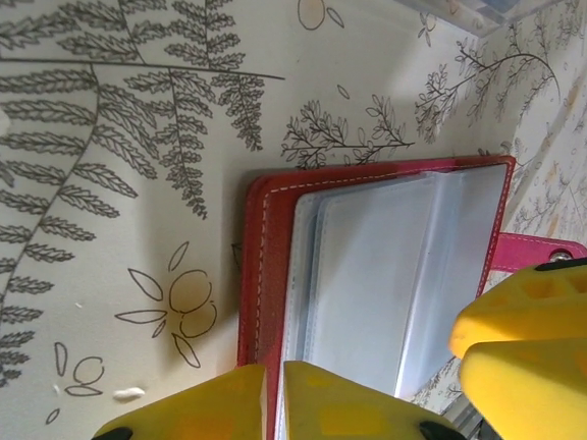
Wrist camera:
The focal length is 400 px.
Input: Does the TCP fall short of the wallet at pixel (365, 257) after 2 inches along its heading? Reply YES or NO.
Output: NO
Input: Find the depth of the red card holder at pixel (275, 193). Measure in inches.
Output: 3.4 inches
Input: Are the gripper and the wallet aligned to within 2 inches? Reply YES or NO.
Output: YES
Input: Horizontal and vertical move so the jaws point at the red card holder at pixel (275, 193) in inches?
Output: left by 0.0 inches; up by 1.7 inches
